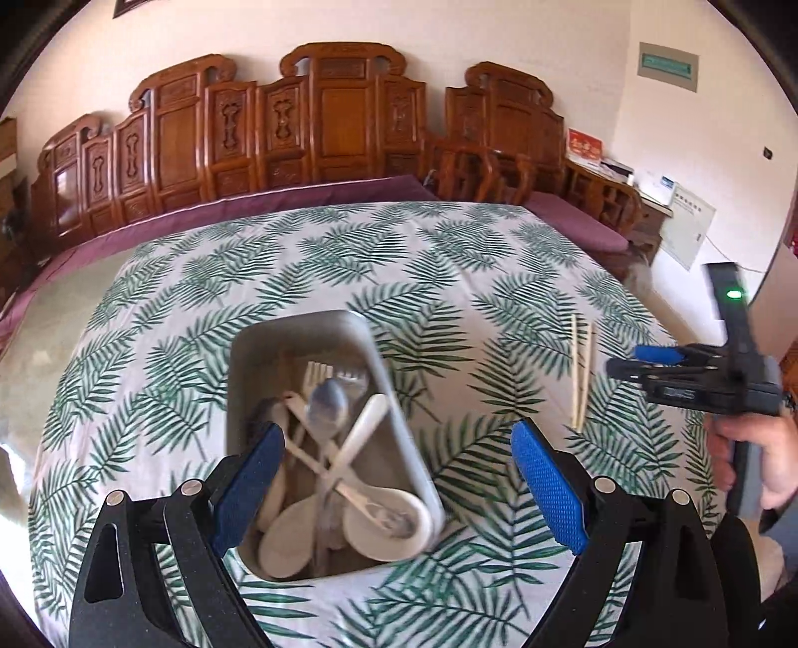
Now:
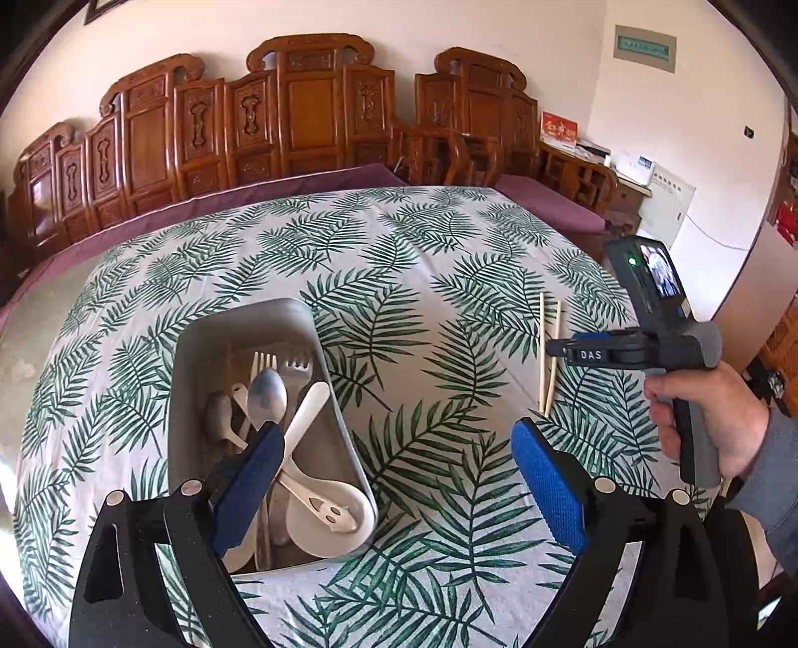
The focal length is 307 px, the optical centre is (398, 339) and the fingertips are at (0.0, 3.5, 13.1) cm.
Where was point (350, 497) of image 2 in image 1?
[407, 504]
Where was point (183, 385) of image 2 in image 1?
[234, 390]
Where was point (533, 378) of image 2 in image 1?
[567, 396]
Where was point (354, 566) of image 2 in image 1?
[406, 569]
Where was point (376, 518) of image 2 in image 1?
[436, 526]
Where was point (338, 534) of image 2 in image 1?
[394, 539]
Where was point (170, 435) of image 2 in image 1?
[220, 440]
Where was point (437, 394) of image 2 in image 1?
[482, 409]
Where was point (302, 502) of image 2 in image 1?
[359, 508]
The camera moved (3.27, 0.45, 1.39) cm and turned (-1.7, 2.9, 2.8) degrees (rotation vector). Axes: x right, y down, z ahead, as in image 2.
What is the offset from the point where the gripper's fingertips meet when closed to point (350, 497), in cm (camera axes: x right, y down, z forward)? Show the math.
In image 1: (407, 504)
Lens distortion: too large to triangulate
Estimated depth: about 17.9 cm
Right of the camera: about -3.1 cm
Down from the camera: about 10.3 cm
Offset = (right, down, depth) - fingertips = (-3.1, 10.3, 17.9) - (0.0, 3.5, 13.1) = (-3.1, 6.8, 4.8) cm
Would the fingertips close on that exact spot? no
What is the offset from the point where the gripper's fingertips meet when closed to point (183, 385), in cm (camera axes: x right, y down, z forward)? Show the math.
In image 1: (234, 390)
Lens distortion: too large to triangulate
Estimated depth: about 19.7 cm
Right of the camera: about -16.9 cm
Down from the camera: about 3.6 cm
Offset = (right, down, depth) - fingertips = (-16.9, 3.6, 19.7) - (0.0, 3.5, 13.1) = (-16.9, 0.1, 6.6) cm
Would the fingertips close on that exact spot? no
